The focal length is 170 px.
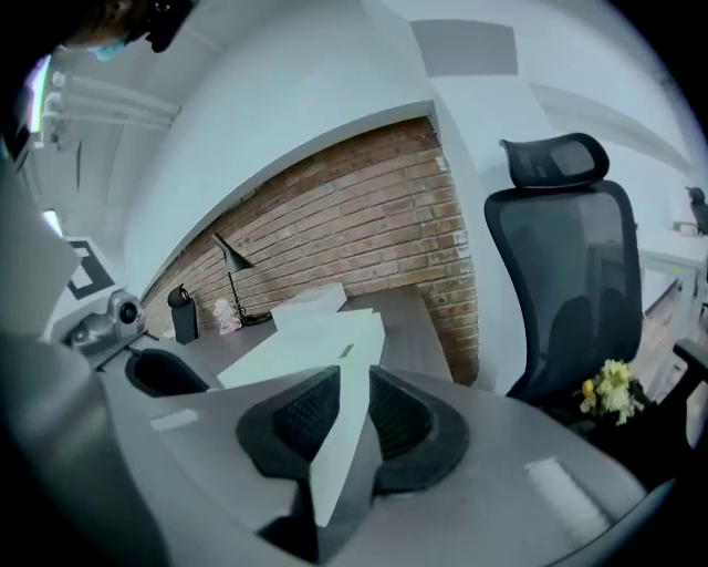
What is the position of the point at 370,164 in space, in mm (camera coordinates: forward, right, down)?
(625, 76, -509)

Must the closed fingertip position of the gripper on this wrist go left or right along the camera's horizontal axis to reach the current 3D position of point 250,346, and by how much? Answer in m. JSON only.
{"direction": "left", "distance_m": 0.354}

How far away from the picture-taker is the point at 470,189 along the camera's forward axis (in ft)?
1.47

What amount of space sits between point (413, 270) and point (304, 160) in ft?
2.40

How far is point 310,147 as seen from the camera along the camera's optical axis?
578mm

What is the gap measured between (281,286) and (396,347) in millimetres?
753

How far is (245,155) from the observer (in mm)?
611

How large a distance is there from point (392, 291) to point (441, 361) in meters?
0.45

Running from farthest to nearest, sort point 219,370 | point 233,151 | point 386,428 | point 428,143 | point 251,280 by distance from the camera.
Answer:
point 251,280 → point 233,151 → point 428,143 → point 219,370 → point 386,428

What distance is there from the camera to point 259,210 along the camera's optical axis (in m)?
0.81

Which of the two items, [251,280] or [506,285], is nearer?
[506,285]

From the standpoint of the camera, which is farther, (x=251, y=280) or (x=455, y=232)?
(x=251, y=280)

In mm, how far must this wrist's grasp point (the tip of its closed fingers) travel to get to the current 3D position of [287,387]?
44

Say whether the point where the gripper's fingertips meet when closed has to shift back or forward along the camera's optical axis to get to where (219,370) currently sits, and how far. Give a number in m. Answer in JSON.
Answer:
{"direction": "forward", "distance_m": 0.280}

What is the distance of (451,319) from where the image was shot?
2.242 feet

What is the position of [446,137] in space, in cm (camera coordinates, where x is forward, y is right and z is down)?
(45.5, 35.0, -54.1)

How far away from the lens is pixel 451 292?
66.0 cm

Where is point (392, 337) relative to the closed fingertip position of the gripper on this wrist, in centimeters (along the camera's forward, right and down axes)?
(24.9, 9.6, 6.7)

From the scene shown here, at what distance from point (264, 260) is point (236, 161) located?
0.56m

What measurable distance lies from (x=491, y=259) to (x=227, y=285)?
4.773ft

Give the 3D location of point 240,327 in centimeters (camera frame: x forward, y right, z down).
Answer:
(76.9, -58.6, 23.1)

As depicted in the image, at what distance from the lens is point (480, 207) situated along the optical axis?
1.400 ft

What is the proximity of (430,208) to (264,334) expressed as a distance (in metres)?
0.83

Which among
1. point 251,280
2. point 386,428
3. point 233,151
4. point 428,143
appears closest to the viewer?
point 386,428

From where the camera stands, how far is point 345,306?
67.5 centimetres

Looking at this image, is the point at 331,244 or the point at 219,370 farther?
the point at 331,244

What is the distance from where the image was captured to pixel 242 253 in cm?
91.3
